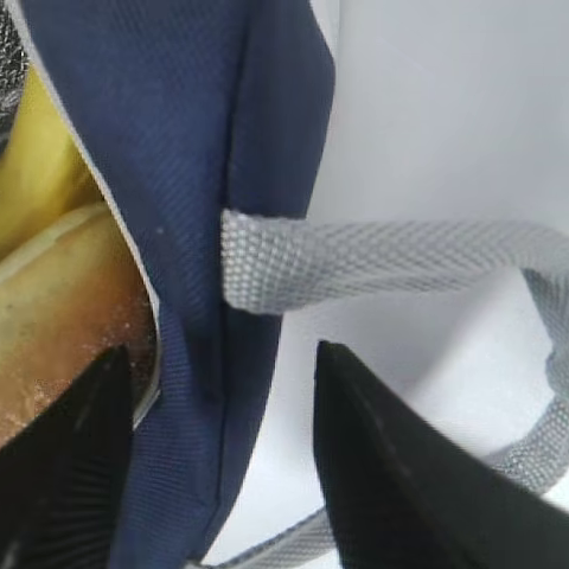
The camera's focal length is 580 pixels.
In the camera image, which side of the banana @ column 40, row 180, left or right, is the one nearer the gripper?
a: left
b: right
b
From the middle of the image, which direction, left or right, should a sideways sweep go so that it reaches the border having never met the banana @ column 40, row 180?
a: left
b: right
b
